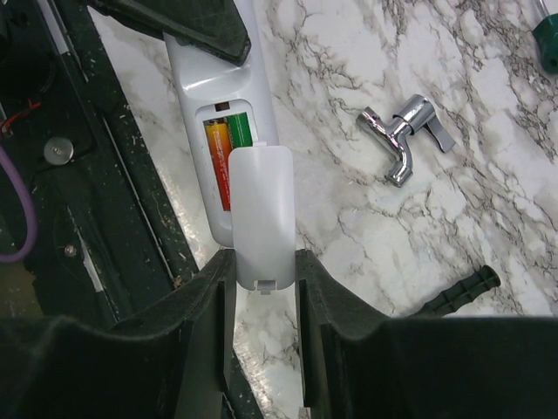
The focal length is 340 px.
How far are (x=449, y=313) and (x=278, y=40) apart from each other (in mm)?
326

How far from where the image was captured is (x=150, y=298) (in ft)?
1.106

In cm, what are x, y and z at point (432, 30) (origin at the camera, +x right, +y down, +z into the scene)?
(16.1, -19.3, 36.2)

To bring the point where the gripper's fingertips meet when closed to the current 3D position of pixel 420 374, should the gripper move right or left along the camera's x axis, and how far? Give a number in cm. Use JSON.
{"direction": "right", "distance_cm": 1.9}

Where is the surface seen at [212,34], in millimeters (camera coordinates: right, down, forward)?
(-29, -74, 143)

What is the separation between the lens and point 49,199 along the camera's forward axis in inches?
13.40

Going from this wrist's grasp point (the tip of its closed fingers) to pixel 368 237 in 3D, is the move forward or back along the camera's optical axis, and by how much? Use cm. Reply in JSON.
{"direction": "forward", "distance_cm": 19.4}

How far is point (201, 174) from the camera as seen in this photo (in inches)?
6.69

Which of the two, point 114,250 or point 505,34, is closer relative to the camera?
point 114,250

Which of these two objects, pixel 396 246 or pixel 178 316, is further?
pixel 396 246

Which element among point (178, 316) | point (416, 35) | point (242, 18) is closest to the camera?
point (178, 316)

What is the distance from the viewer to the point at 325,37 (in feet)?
1.183

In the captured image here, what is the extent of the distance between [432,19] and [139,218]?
0.372 meters

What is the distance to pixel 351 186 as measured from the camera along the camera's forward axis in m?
0.347

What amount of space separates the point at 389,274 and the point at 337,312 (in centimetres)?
28.1

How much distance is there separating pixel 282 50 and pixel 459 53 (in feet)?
0.618

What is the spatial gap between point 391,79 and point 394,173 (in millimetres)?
104

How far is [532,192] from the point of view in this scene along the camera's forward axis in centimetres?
34.8

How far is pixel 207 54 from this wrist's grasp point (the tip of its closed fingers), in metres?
0.096

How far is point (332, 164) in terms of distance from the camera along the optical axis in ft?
1.145

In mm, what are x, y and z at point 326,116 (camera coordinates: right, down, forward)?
(47, -98, 353)

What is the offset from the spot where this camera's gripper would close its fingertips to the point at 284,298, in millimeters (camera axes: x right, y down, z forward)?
(9, 66, 188)

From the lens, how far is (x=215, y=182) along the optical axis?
6.61 inches

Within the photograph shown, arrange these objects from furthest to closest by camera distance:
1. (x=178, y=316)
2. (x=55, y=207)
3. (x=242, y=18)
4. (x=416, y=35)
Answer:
(x=416, y=35) → (x=55, y=207) → (x=242, y=18) → (x=178, y=316)

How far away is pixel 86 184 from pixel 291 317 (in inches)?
9.67

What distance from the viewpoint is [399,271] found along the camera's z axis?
0.340 metres
